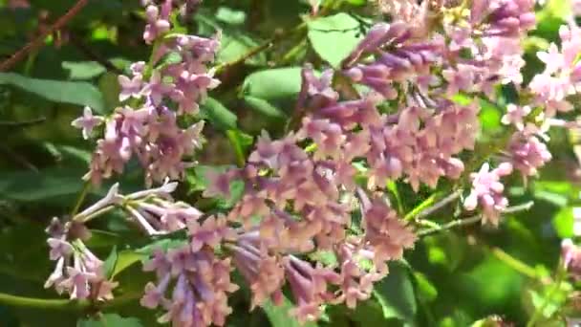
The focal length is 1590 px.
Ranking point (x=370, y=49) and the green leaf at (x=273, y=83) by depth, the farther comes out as the green leaf at (x=273, y=83).
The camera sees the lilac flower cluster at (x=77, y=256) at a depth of 56.3 cm.
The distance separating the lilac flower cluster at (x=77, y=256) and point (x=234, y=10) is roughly 19.9 cm.
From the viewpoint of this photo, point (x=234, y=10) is 72.6 cm away.
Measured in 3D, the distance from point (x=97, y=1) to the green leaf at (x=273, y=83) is 10.5 cm.
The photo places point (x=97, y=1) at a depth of 69.1 cm.
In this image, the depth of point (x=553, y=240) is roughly 76.6 cm.
